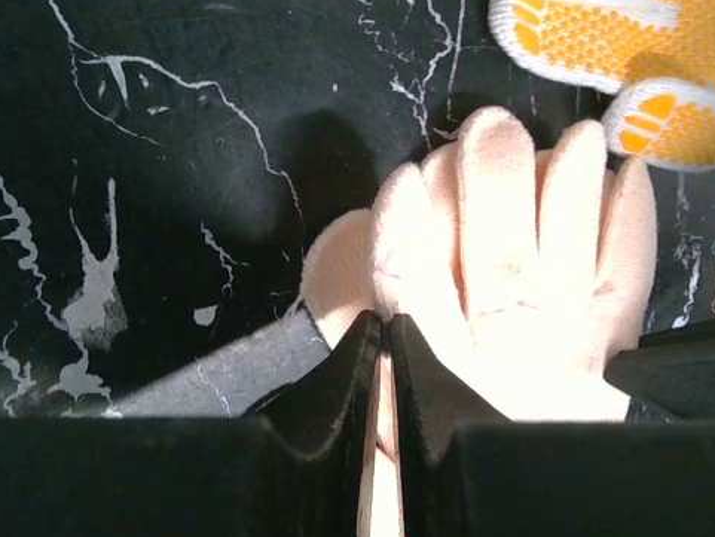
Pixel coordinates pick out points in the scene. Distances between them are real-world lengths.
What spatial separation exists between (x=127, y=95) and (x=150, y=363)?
62mm

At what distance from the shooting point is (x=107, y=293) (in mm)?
132

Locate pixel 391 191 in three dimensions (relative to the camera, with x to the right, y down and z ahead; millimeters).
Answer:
(9, -20, 149)

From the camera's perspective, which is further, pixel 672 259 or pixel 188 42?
pixel 672 259

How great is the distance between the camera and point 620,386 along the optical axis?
21.0 centimetres

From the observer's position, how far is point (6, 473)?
0.03 m

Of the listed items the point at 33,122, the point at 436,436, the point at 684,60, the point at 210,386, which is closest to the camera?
the point at 436,436

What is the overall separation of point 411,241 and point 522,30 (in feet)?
0.21

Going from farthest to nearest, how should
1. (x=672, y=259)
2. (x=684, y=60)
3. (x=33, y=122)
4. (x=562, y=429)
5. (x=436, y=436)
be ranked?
(x=672, y=259) → (x=684, y=60) → (x=33, y=122) → (x=436, y=436) → (x=562, y=429)

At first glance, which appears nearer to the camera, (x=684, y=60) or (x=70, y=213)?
(x=70, y=213)

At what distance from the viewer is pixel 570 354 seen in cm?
20.2

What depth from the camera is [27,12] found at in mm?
108

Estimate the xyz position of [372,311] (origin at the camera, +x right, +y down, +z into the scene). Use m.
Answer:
(0.004, 0.011, 0.148)

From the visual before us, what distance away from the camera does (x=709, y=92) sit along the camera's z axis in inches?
7.33

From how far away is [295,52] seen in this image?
0.14 m

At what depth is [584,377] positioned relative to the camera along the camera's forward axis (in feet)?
0.69

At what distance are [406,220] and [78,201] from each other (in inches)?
3.00

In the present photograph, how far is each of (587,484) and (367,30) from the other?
0.13 metres

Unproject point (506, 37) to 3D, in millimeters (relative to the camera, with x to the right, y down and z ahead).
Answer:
(40, -63, 155)

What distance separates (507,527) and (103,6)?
120 mm

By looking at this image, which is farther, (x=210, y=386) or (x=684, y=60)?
(x=684, y=60)

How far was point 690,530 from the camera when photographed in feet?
0.10

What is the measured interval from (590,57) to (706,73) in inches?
2.04
